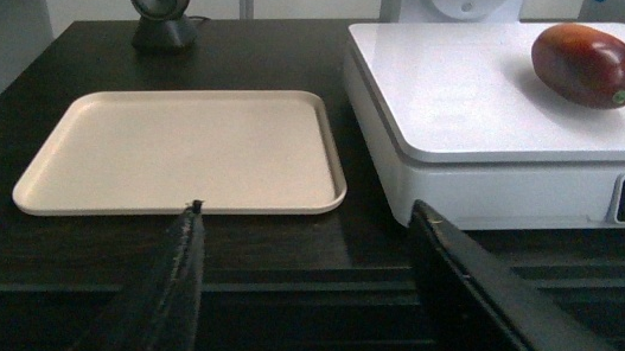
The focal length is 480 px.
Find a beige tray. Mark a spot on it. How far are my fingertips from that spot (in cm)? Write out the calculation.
Where the fingertips would meet: pixel (302, 227), depth ≈ 10.0 cm
Beige tray: pixel (247, 152), depth ≈ 49.5 cm
Forward = object depth - fingertip depth = 49.5 - 10.0 = 39.5 cm
Right of the fingertips ≈ -2.3 cm
Down from the fingertips ≈ 1.1 cm
Total distance = √(forward² + right² + down²) = √(39.5² + (-2.3)² + 1.1²) = 39.6 cm
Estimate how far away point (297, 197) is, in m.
0.431
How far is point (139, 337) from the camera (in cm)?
6.8
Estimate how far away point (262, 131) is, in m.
0.532
